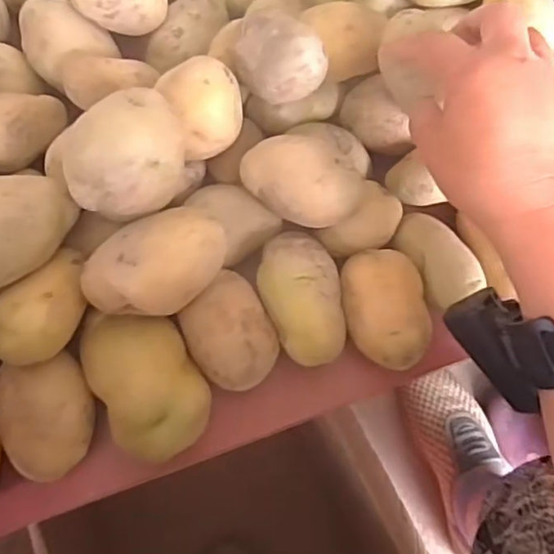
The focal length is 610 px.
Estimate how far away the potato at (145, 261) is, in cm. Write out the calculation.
Edges: (85, 262), (225, 261)
Real size ≈ 8.5 cm
Size in pixels = sqrt((225 - 85)^2 + (262 - 261)^2) = 140 px
Distance from the camera = focal length * real size / size in pixels = 610 * 8.5 / 140 = 37.0 cm
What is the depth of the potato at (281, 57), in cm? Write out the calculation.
Edges: (278, 9), (278, 106)
Real size ≈ 6.3 cm
Size in pixels = 106 - 9 = 97 px
Distance from the camera = focal length * real size / size in pixels = 610 * 6.3 / 97 = 39.6 cm
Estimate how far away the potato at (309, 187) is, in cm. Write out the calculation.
Edges: (260, 141), (347, 217)
Real size ≈ 7.5 cm
Size in pixels = sqrt((347 - 260)^2 + (217 - 141)^2) = 116 px
Distance from the camera = focal length * real size / size in pixels = 610 * 7.5 / 116 = 39.4 cm
